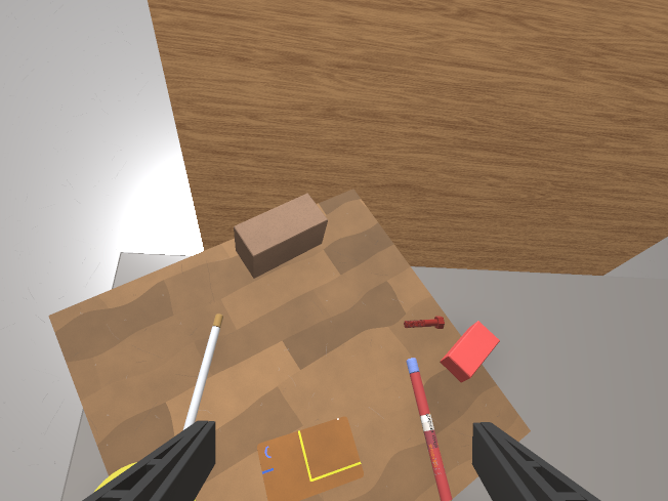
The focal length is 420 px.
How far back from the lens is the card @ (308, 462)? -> 0.375m.
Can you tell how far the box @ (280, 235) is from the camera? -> 0.425m.
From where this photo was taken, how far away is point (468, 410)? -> 0.420m.
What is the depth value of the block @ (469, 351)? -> 0.425m.
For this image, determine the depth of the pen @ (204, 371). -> 0.392m.
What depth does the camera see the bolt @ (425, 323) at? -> 0.448m.
